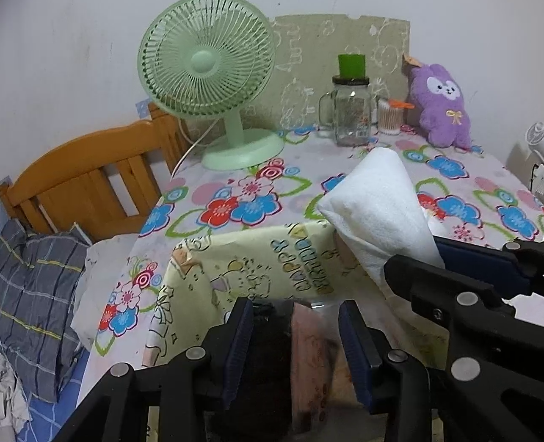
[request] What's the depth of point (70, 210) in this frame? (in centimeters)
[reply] 72 centimeters
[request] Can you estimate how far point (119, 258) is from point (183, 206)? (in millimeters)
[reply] 201 millimeters
